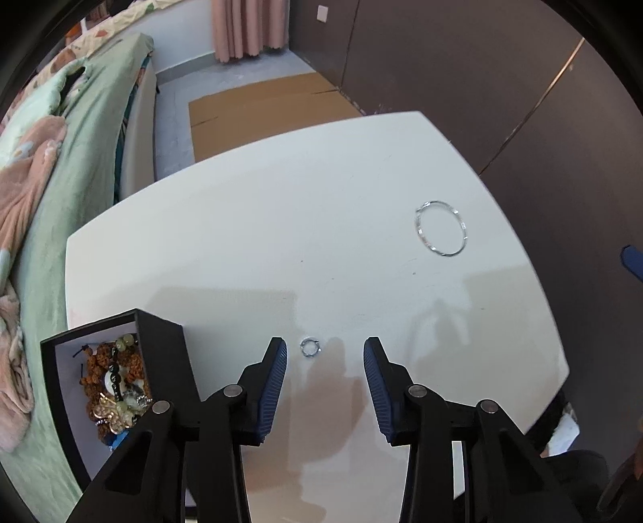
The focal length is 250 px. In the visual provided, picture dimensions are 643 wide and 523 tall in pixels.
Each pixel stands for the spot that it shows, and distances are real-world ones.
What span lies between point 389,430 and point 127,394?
6.18 inches

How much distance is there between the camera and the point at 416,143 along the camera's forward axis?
0.220 metres

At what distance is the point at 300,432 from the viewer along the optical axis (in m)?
0.138

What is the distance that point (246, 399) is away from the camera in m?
0.070

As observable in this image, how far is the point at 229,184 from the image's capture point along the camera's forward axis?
0.608 feet

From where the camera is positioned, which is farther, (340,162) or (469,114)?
(469,114)

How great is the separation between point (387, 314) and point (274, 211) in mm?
113

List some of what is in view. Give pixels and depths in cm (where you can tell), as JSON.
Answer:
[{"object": "white table", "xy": [281, 241], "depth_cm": 17.5}, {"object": "small silver ring", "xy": [310, 347]}, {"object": "thin silver bangle", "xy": [441, 227]}, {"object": "black box", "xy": [165, 354], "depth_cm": 11.1}]

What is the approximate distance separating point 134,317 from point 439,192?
0.250 metres

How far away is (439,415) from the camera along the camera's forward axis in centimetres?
6.3

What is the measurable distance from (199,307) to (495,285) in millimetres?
238

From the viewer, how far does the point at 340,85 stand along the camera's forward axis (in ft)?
2.819

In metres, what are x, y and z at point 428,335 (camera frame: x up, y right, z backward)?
(-0.040, 0.076, -0.164)

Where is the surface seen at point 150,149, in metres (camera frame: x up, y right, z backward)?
(0.420, -0.558, -0.571)

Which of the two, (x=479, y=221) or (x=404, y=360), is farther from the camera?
(x=479, y=221)

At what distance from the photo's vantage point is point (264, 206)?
18.2 cm

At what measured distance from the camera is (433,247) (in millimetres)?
185

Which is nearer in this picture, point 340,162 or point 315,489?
point 315,489
